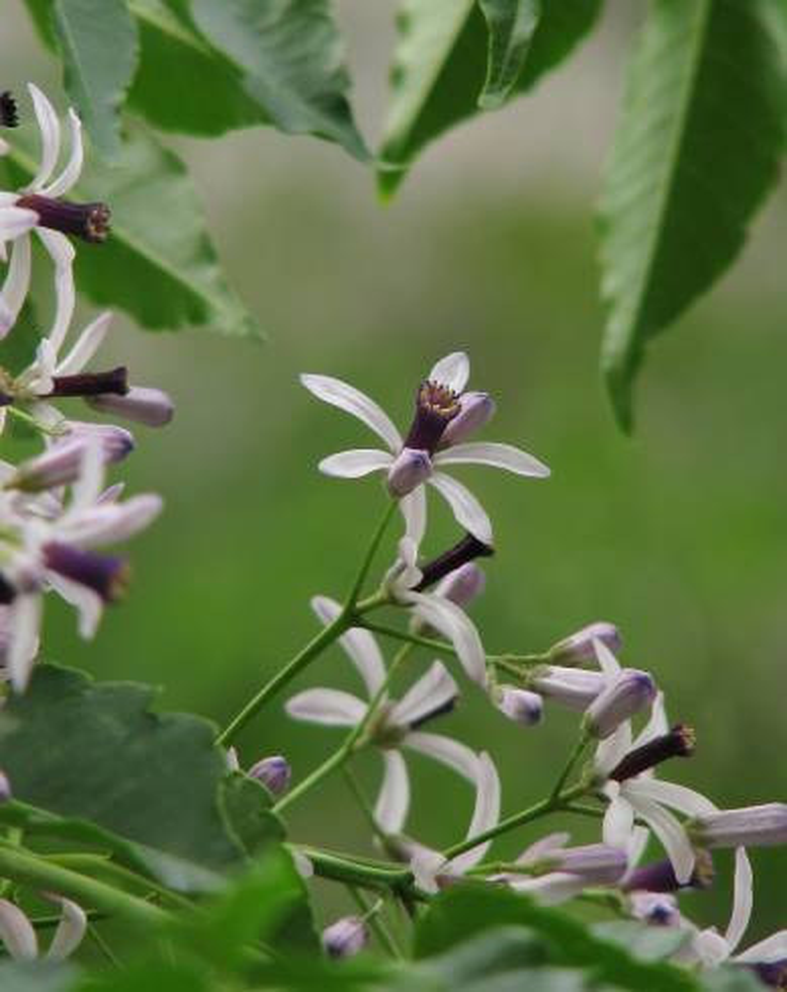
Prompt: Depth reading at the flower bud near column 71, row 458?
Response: 0.222 m

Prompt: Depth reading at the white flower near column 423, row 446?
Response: 0.255 m

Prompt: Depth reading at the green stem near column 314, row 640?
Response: 0.257 m

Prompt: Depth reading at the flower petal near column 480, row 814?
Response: 0.262 m

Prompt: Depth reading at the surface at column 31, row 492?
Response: 0.220 m

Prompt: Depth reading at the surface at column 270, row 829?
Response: 0.226 m

